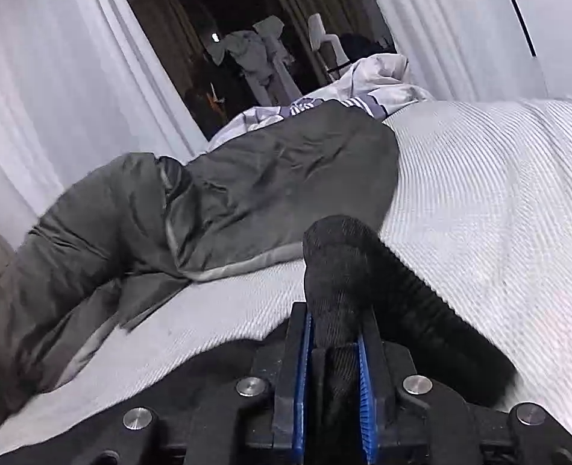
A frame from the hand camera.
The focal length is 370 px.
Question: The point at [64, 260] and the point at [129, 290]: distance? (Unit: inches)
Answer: 8.4

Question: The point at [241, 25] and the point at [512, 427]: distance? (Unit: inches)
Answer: 183.3

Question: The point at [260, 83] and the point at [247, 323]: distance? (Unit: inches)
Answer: 140.4

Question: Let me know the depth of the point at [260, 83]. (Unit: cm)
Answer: 369.7

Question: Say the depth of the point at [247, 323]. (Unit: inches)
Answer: 22.6

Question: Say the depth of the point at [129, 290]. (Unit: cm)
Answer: 88.4

